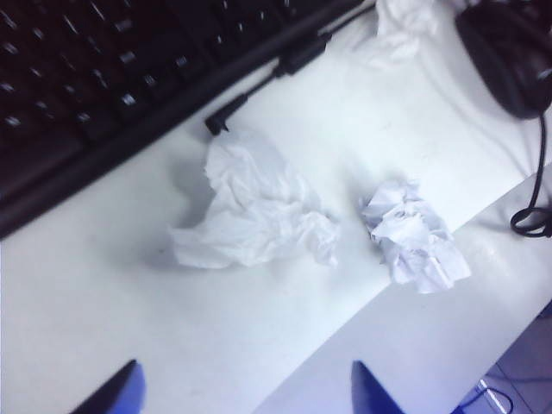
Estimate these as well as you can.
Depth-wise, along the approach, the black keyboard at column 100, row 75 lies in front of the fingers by 0.187 metres.
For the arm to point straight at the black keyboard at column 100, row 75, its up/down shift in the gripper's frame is 0.033 metres up.
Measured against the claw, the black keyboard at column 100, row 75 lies left.
